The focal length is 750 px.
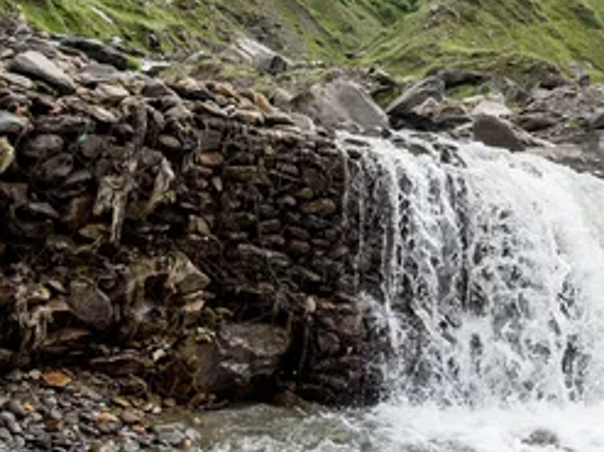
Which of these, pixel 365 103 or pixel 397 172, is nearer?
pixel 397 172

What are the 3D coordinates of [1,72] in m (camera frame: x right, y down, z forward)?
(-4.20, -2.21, 10.87)

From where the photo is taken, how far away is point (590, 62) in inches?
2470

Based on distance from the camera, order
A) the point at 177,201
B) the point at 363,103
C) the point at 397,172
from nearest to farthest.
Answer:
the point at 177,201, the point at 397,172, the point at 363,103

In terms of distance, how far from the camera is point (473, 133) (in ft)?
86.6

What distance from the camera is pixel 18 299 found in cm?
997

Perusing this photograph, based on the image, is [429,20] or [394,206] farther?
[429,20]

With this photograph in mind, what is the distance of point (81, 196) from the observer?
1051 cm

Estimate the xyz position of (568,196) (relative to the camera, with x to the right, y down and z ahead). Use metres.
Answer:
(6.59, -0.73, 17.87)

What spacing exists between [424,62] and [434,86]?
12.8 m

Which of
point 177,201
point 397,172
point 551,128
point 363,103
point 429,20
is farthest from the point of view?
point 429,20

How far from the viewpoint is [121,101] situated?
1115 cm

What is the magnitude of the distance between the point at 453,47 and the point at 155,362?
132ft

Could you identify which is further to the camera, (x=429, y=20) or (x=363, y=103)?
(x=429, y=20)

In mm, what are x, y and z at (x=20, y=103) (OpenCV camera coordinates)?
(-3711, -1666, 10302)

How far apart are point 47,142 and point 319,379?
559 cm

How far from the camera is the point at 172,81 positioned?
42.3 feet

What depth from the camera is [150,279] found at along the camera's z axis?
36.7ft

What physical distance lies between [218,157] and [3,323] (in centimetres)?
385

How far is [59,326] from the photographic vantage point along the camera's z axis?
10432 millimetres

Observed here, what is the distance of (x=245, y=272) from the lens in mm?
12200

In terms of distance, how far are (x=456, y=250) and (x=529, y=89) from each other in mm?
25451

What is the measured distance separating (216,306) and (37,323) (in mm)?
2727
